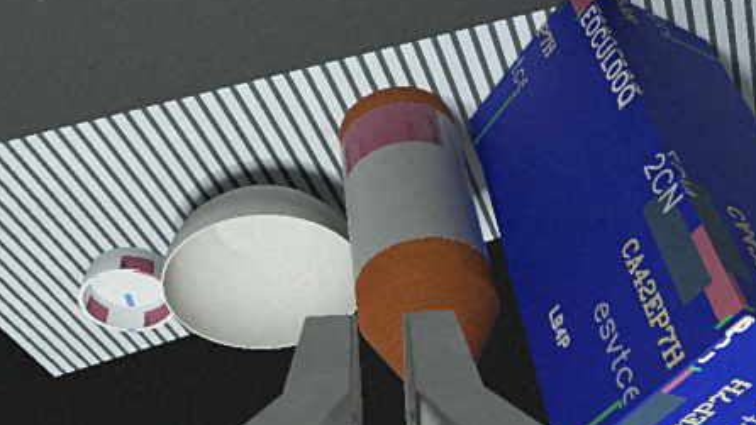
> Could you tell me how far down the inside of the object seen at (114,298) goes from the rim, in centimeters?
About 1.7 cm.
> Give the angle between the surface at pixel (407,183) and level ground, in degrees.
About 90 deg.
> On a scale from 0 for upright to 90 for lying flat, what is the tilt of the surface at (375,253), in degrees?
About 0 deg.
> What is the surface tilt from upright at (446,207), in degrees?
About 0 deg.
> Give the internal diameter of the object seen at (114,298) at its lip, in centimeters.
About 5.7 cm.
